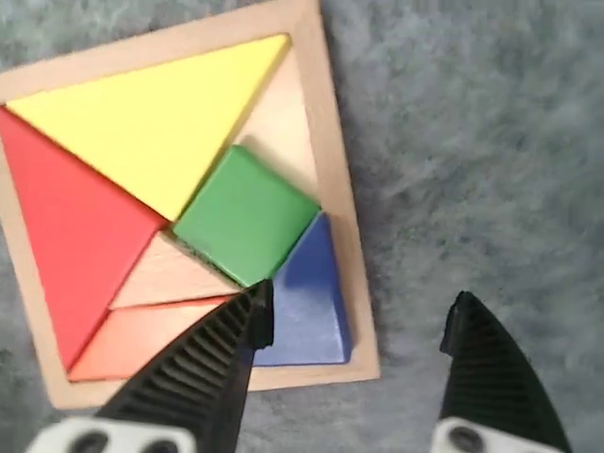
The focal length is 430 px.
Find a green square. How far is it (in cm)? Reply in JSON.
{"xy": [247, 215], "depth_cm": 13.5}
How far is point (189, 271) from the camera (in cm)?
14.1
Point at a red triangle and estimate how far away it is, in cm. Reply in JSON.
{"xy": [66, 237], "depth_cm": 14.5}
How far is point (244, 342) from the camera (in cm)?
10.1
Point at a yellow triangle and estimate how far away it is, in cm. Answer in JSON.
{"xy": [151, 117], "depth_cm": 13.5}
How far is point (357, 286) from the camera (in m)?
0.135
